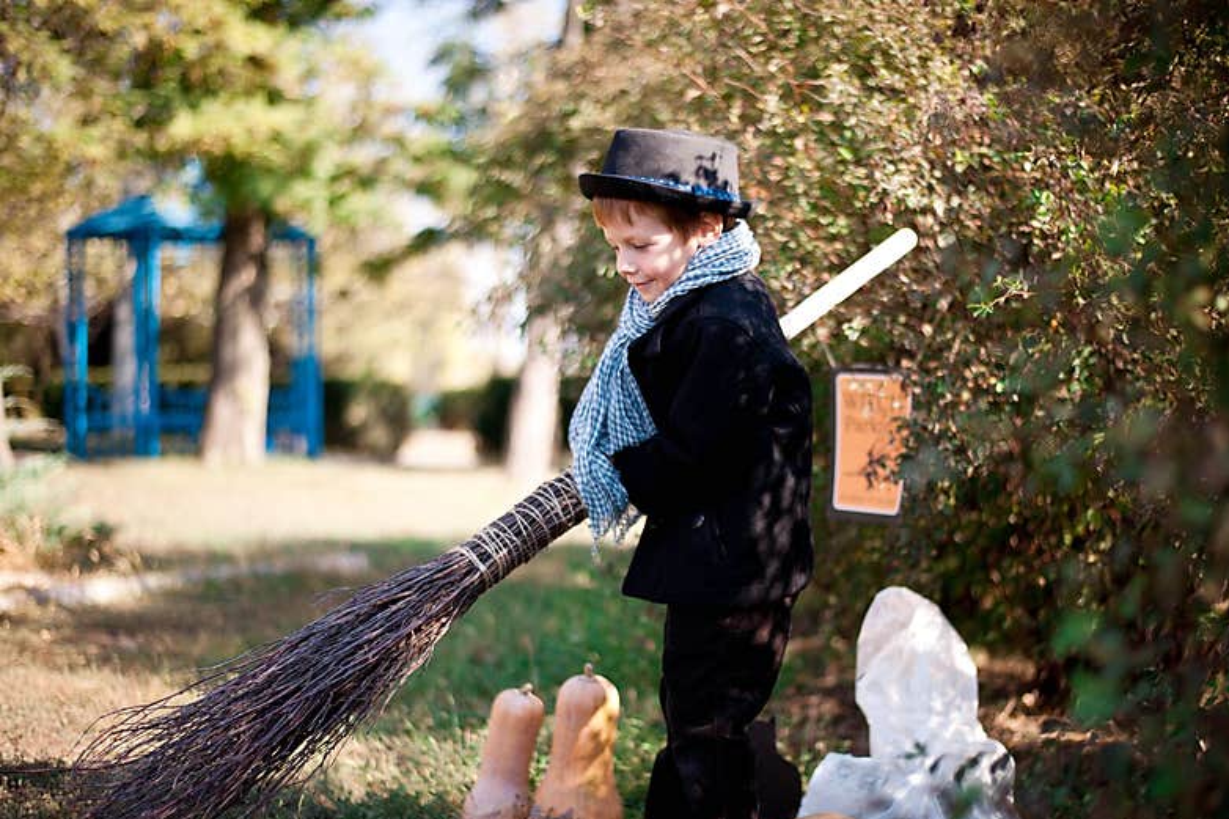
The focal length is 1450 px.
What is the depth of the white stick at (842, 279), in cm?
359.2
